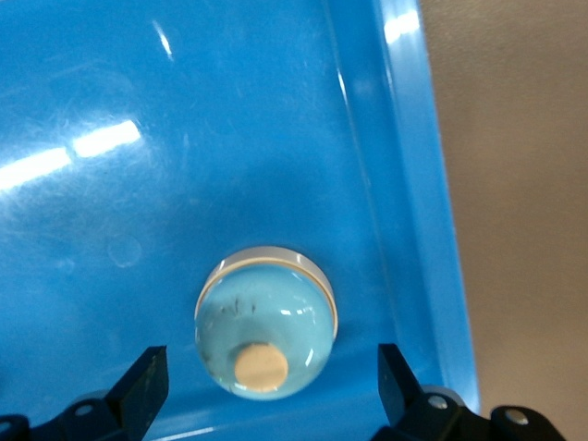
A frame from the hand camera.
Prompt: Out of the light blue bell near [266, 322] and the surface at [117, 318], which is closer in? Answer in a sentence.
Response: For the light blue bell near [266, 322] versus the surface at [117, 318], closer to the camera is the light blue bell near [266, 322].

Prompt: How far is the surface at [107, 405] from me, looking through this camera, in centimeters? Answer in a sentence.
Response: The range from the camera to the surface at [107, 405] is 10.7 centimeters.

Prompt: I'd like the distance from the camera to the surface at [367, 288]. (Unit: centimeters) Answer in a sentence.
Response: The camera sees the surface at [367, 288] at a depth of 17.0 centimeters.

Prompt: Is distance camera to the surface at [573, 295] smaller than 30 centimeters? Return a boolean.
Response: true

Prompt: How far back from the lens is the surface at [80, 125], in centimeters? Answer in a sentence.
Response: The surface at [80, 125] is at a depth of 15.1 centimeters.

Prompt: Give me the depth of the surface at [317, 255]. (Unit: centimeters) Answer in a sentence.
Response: The z-distance from the camera to the surface at [317, 255] is 16.7 centimeters.

